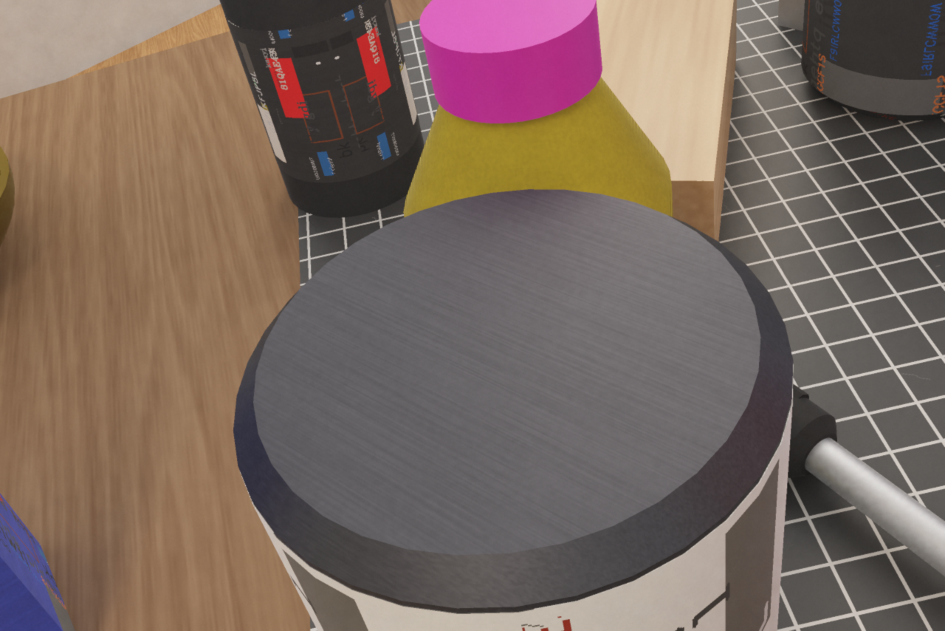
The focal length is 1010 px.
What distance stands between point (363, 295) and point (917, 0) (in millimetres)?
237

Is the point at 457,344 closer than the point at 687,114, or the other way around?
the point at 457,344

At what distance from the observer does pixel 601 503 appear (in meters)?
0.11

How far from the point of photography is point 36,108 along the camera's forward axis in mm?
453

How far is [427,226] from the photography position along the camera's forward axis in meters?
0.15

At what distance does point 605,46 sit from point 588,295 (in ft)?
0.72

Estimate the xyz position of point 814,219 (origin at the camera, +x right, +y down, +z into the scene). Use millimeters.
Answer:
(105, -29, 308)

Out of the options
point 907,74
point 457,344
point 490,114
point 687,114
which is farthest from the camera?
point 907,74

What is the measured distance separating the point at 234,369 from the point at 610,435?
0.675ft

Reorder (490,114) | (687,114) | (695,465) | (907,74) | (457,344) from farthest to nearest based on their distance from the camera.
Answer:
1. (907,74)
2. (687,114)
3. (490,114)
4. (457,344)
5. (695,465)

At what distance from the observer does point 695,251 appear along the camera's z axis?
0.454ft

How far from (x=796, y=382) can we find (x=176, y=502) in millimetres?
166

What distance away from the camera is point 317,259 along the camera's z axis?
1.098ft

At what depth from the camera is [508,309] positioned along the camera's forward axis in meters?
0.14

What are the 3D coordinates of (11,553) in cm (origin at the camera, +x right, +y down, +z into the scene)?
(-10.1, 5.2, 22.0)

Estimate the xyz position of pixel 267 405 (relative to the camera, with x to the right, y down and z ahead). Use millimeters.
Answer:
(-26, 12, 130)

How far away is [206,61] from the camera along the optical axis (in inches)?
18.09

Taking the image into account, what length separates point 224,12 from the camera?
31.4cm

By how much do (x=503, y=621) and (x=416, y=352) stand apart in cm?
3.8

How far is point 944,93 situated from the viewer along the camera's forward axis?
321 mm

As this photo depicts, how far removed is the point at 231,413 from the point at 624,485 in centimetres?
19.8
